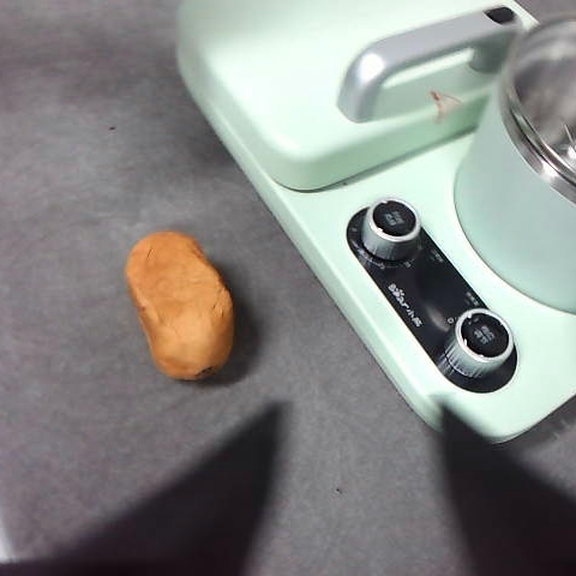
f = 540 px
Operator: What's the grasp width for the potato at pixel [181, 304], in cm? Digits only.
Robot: 5.0
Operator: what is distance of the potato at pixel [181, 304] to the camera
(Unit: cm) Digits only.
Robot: 30.1
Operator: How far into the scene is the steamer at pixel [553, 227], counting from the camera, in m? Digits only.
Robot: 0.284
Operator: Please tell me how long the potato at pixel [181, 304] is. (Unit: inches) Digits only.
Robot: 3.6
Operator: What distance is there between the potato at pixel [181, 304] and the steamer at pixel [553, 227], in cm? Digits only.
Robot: 20.5
